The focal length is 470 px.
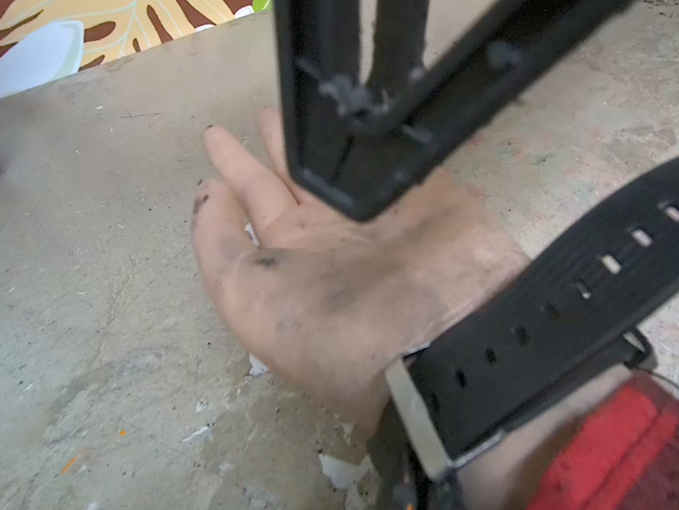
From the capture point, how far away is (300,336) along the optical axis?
11.5 centimetres

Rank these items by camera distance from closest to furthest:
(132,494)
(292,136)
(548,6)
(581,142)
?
(548,6) < (292,136) < (132,494) < (581,142)

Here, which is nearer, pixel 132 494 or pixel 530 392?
pixel 530 392

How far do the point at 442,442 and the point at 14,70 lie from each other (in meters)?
0.544

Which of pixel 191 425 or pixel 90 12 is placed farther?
pixel 90 12

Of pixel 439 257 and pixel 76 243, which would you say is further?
pixel 76 243

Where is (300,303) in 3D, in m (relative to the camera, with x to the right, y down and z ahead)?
(-0.008, 0.010, 0.118)

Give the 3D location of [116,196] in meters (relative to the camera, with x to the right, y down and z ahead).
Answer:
(-0.126, -0.034, 0.300)

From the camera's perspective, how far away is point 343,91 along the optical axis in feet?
0.196

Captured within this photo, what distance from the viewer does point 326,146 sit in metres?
0.065

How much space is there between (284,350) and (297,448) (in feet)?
0.206

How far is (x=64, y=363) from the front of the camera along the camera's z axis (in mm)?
219

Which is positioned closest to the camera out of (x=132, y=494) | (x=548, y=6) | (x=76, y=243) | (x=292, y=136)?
(x=548, y=6)

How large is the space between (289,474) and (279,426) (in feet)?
0.054

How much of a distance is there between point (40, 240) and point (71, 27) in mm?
298

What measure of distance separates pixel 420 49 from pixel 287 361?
0.073 metres

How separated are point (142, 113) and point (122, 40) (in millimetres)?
186

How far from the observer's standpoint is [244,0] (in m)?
0.547

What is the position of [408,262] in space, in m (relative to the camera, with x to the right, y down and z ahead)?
(0.019, 0.002, 0.124)

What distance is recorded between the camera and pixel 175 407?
19.0cm

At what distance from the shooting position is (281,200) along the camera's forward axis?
0.583 feet

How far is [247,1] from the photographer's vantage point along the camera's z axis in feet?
1.801

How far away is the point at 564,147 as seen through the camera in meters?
0.243
